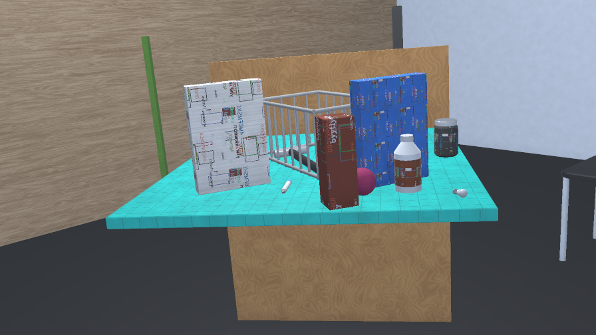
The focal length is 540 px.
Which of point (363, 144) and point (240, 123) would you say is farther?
point (240, 123)

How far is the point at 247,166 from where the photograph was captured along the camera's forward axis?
4.700 ft

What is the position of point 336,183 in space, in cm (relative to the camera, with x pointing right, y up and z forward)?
(8.4, -3.4, 119.6)

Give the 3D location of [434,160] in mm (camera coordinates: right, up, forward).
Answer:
(393, 20, 1566)

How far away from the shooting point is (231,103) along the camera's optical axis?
4.540ft

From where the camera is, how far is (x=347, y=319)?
2.30 m

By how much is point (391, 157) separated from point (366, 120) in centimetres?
12.3

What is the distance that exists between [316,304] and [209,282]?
0.71 meters

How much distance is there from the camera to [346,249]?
222.5 centimetres

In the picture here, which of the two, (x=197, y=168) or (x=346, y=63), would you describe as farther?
(x=346, y=63)

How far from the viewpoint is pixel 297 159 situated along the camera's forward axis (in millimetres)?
1667

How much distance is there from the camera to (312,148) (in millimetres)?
1853

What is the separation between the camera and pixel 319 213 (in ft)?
3.94

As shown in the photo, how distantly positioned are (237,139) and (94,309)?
1618mm

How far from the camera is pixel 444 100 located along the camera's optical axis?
2017 millimetres

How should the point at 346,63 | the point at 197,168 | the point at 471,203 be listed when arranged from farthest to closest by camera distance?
the point at 346,63 → the point at 197,168 → the point at 471,203

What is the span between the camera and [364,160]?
132.0 cm

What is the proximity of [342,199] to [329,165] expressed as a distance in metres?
0.09

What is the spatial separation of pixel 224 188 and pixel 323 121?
0.39 metres

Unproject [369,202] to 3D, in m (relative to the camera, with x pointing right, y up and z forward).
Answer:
(0.164, -0.080, 1.240)

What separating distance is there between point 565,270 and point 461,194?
1.72m

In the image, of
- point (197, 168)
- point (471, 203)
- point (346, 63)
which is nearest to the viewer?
point (471, 203)

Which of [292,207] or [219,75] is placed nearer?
[292,207]
